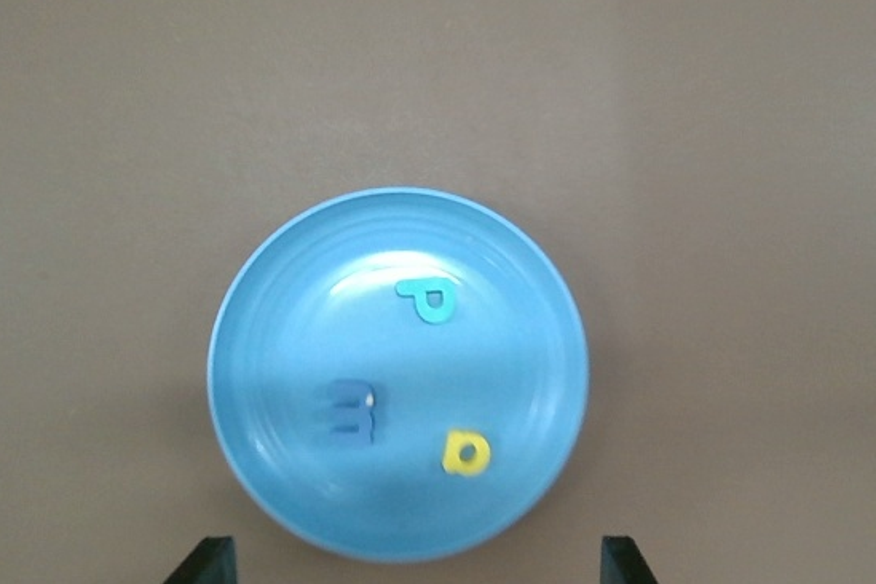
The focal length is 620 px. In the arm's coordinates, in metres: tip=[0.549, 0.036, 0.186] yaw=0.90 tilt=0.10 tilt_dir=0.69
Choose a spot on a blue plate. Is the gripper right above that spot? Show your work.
Blue plate: pixel (399, 369)
Going straight down, the gripper lands at: (410, 394)
Error right in the picture ~ -0.006 m
Error up in the picture ~ 0.014 m
Picture right, in the arm's axes = (cos(yaw), sin(yaw)) = (cos(0.90), sin(0.90)) = (0.622, 0.783)
Picture up, in the arm's axes = (-sin(yaw), cos(yaw)) = (-0.783, 0.622)
Move = error right * picture right + error up * picture up = -0.006 * (0.622, 0.783) + 0.014 * (-0.783, 0.622) = (-0.015, 0.004) m
Target = tip + move = (0.549, 0.036) + (-0.015, 0.004) = (0.534, 0.040) m
Distance to move = sqrt((-0.015)**2 + 0.004**2) = 0.016 m
Lined up (within 0.02 m)? 0.016 < 0.02, so yes
